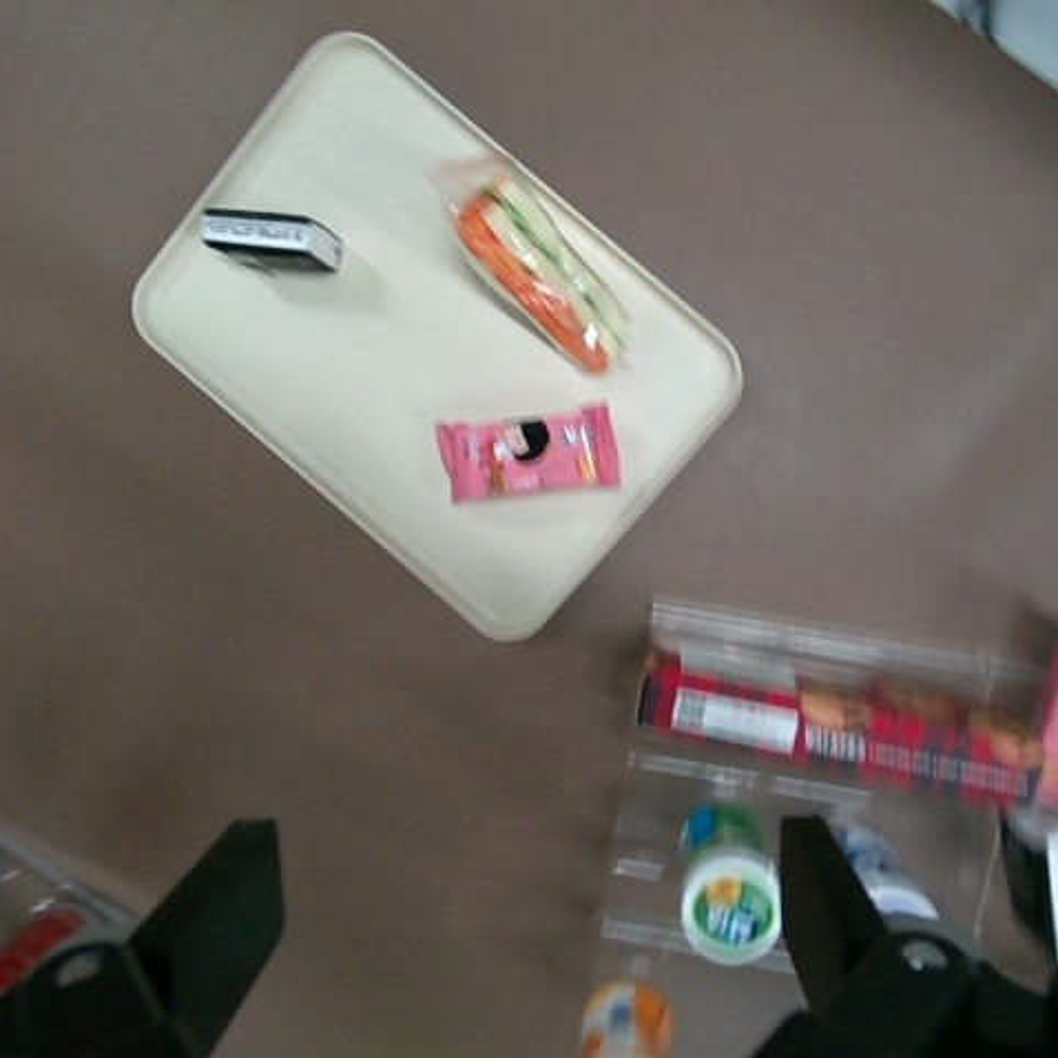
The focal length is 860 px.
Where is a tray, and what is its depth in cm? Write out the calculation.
Location: (341, 366)
Edges: (225, 161), (639, 515)
Size in the image = √((639 − 225)² + (515 − 161)²) = 545 px
Physical size ≈ 38.9 cm
Depth = focal length × physical size / size in the image = 860 × 38.9 / 545 = 61.4 cm
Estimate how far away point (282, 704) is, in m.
0.634
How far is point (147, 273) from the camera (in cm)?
61.4
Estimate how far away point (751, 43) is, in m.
0.578
